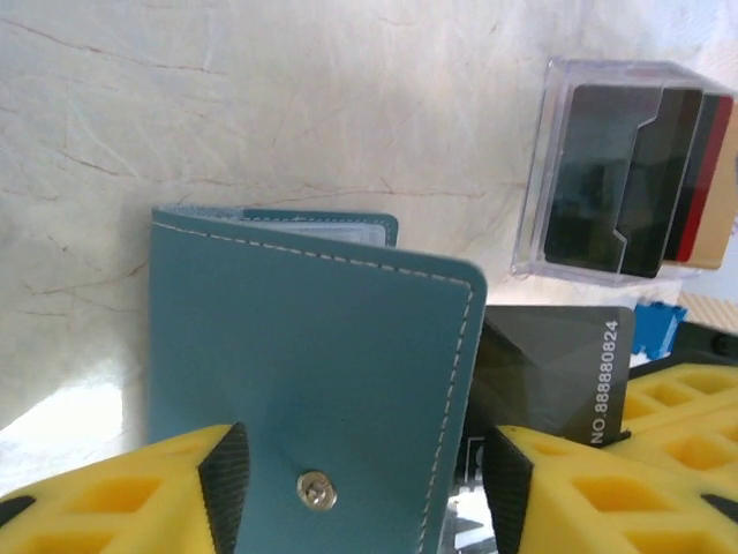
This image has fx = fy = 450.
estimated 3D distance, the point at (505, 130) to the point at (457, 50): 2.0 inches
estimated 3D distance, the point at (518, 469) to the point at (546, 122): 7.8 inches
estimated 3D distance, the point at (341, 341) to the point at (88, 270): 2.4 inches
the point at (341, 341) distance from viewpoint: 3.3 inches
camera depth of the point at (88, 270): 3.9 inches
